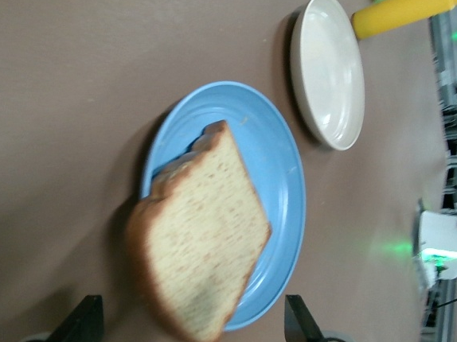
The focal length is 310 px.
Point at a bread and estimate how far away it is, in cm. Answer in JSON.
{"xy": [198, 233], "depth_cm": 20.0}
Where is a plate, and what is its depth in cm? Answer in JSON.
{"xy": [262, 134], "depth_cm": 30.7}
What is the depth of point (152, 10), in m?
0.231
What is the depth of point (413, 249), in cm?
84.2
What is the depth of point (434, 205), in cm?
110.1
